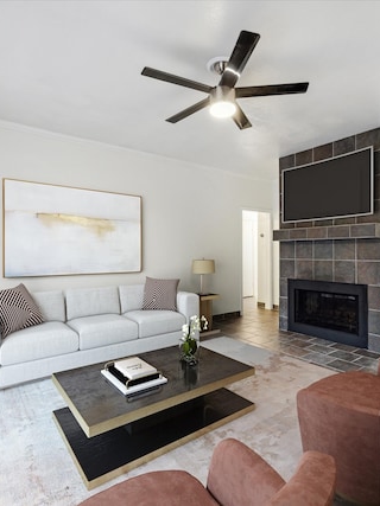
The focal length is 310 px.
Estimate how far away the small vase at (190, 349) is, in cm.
255.7
